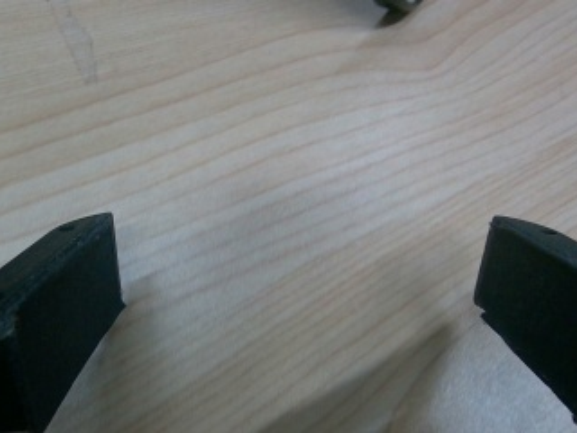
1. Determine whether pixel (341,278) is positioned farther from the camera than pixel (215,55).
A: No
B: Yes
A
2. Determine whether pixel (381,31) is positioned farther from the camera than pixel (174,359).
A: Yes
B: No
A
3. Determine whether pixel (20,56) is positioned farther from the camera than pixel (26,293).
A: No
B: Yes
B
